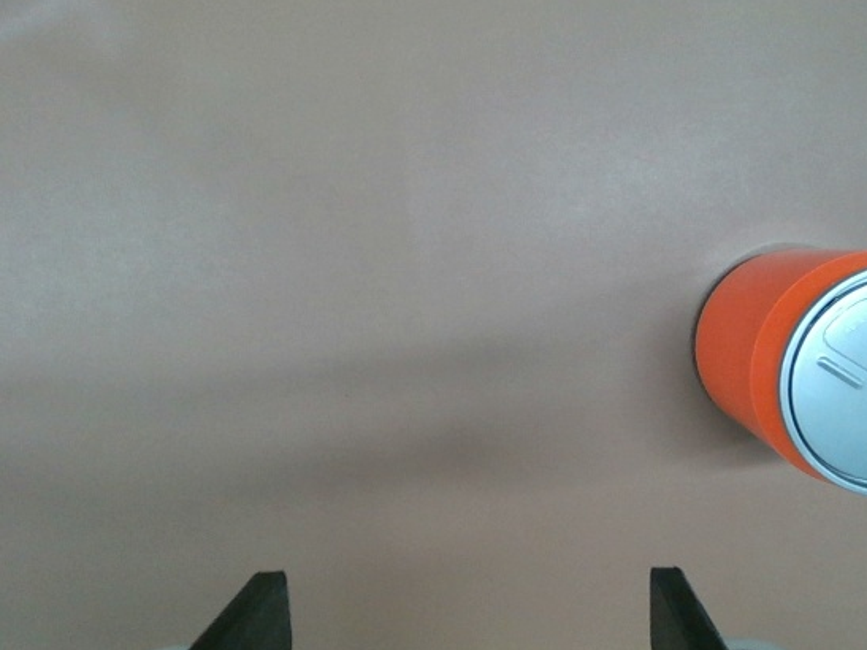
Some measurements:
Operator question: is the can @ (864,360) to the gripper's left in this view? no
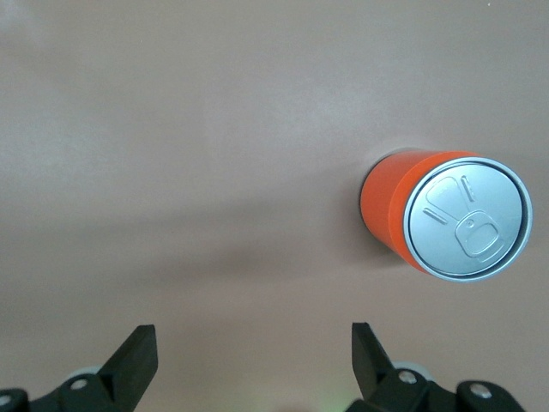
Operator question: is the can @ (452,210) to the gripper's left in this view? no
